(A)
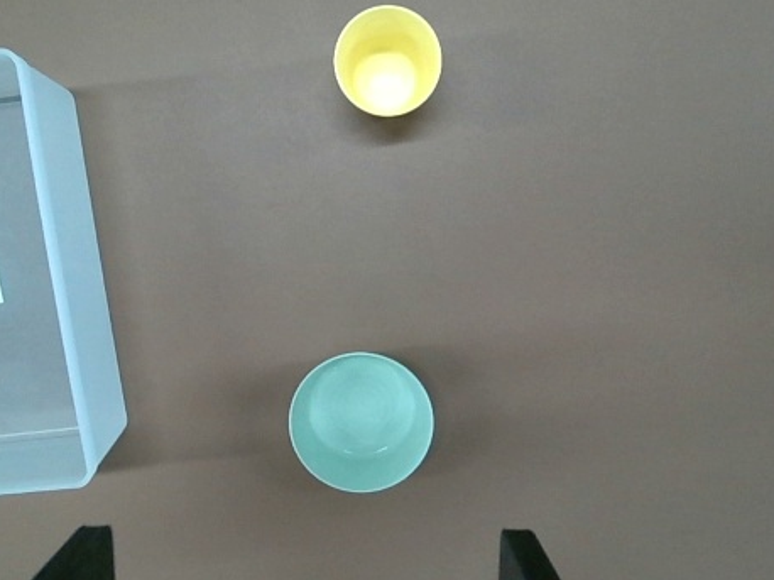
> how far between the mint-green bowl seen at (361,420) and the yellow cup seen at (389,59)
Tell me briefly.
Just about 310 mm.
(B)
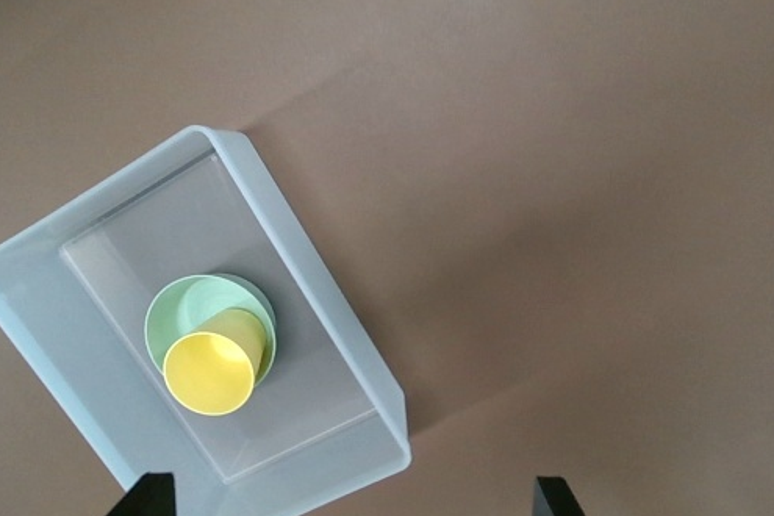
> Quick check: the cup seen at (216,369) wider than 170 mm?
No.
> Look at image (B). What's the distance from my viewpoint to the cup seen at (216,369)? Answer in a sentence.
That's 520 mm.
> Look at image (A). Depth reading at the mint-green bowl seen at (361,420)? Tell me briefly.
586 mm.
